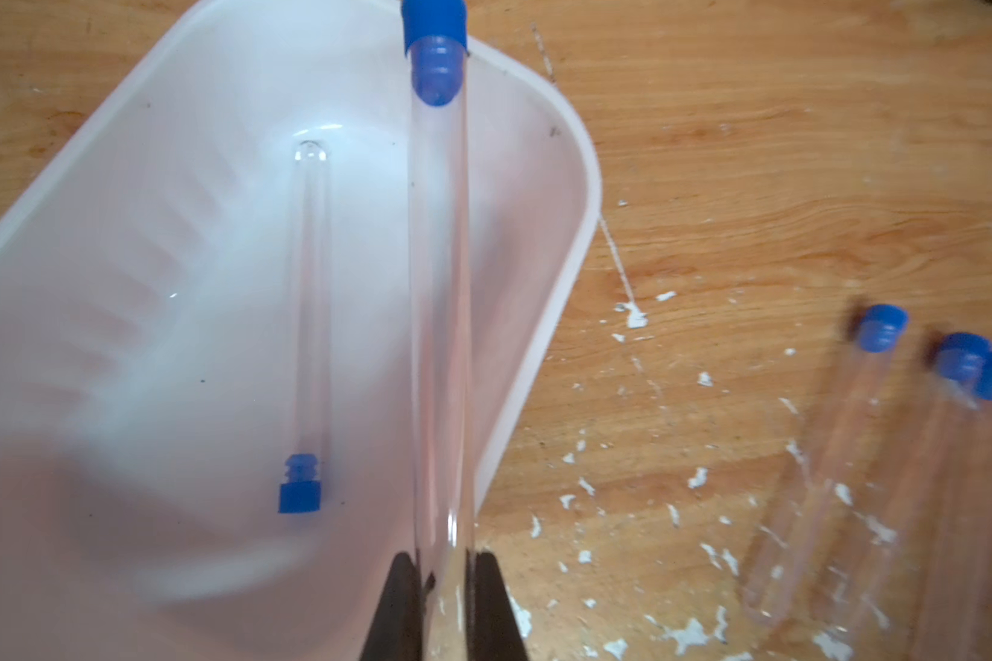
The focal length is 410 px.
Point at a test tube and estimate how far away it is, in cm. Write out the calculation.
Position in the image: (822, 454)
Edges: (752, 618), (883, 305)
Size in the image = sqrt((883 - 752)^2 + (618 - 305)^2) = 339 px
Physical size ≈ 16.6 cm
Distance = focal length * physical size / size in the image = 410 * 16.6 / 339 = 20.1 cm
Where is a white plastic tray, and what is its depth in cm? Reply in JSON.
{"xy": [94, 575], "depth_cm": 14.7}
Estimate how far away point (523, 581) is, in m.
0.17
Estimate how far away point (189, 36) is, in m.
0.14
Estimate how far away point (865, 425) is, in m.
0.20
